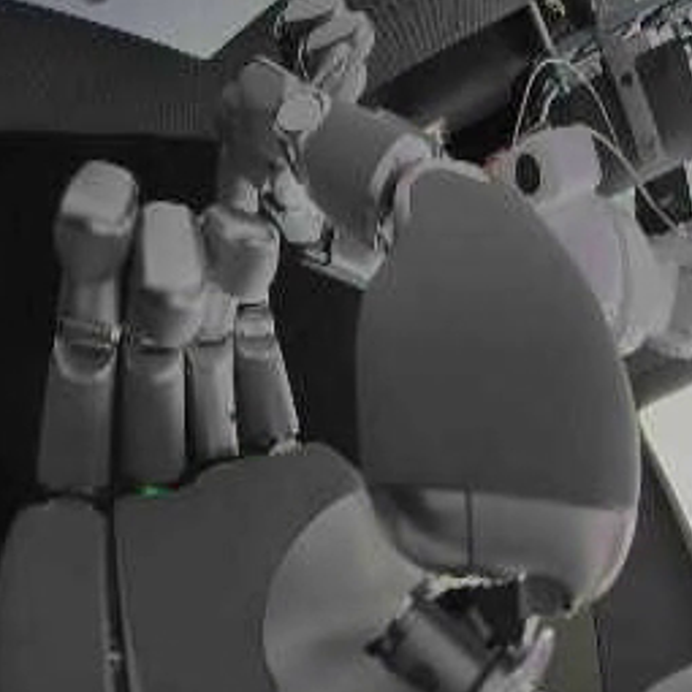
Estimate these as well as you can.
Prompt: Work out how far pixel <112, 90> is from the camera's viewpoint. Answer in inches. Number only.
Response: 9.9

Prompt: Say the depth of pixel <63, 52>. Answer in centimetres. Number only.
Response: 17.3

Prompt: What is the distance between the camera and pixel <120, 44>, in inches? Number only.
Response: 8.0

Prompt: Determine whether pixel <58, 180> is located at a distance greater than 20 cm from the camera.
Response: yes

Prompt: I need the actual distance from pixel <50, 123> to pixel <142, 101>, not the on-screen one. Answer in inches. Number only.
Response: 3.9

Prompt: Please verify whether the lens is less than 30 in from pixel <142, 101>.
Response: yes

